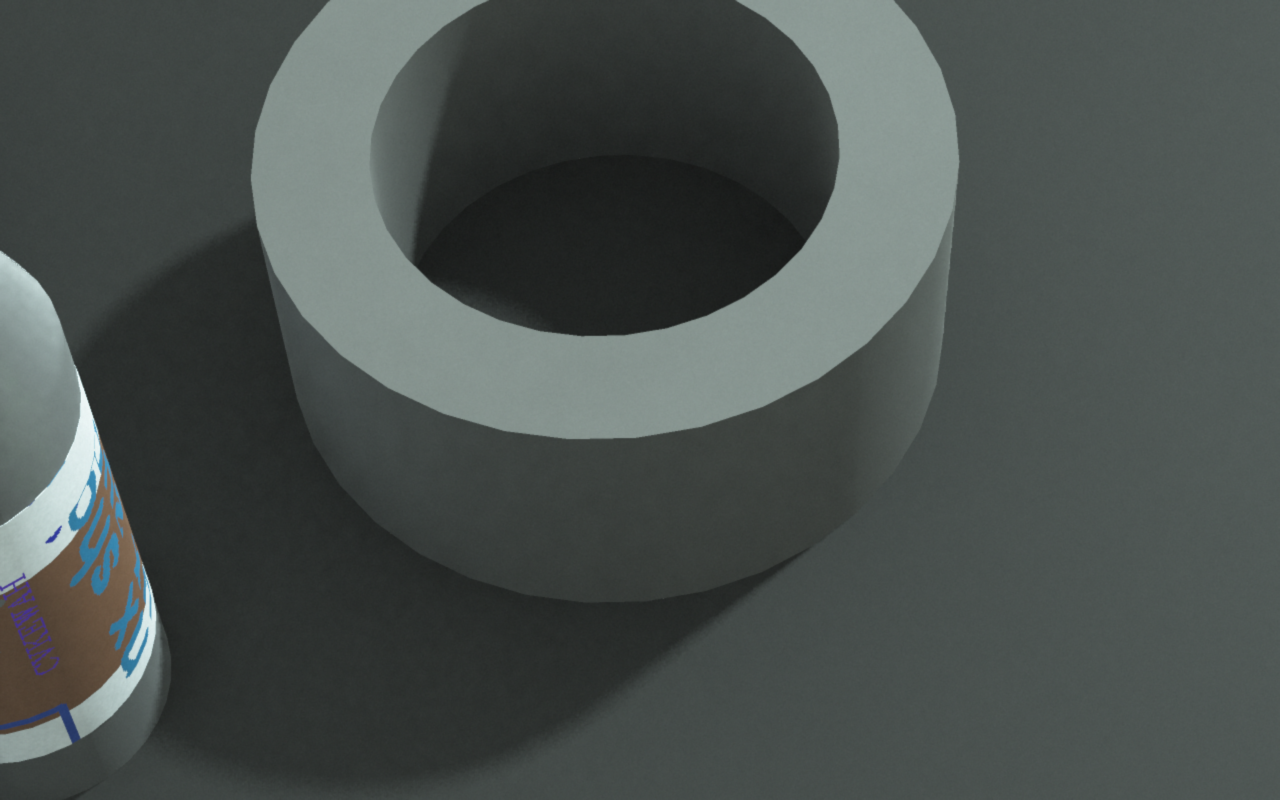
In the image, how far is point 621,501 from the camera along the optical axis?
0.44 m

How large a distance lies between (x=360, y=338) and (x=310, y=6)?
0.411 feet

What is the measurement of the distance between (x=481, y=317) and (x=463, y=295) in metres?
0.06

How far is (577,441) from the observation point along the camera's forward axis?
426mm

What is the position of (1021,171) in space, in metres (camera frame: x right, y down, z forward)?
(0.069, -0.041, 0.513)

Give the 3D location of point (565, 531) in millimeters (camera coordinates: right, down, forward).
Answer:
(-12, 21, 447)

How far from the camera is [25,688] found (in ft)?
1.37

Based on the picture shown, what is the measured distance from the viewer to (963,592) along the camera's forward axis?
1.521 feet

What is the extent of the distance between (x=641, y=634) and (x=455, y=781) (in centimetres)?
3.9

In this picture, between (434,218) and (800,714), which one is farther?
(434,218)

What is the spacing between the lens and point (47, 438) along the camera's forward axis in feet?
1.26

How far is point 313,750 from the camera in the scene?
1.480 ft

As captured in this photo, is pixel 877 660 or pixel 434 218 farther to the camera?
pixel 434 218

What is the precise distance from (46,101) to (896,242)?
0.18m

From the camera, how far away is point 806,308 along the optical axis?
17.24 inches

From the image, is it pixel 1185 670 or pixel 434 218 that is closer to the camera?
pixel 1185 670

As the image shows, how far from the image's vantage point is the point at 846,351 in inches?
17.04

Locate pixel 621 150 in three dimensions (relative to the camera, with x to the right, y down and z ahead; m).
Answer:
(-0.003, -0.046, 0.518)

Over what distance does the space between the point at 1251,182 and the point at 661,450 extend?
142mm

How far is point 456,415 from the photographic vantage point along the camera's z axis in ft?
1.41
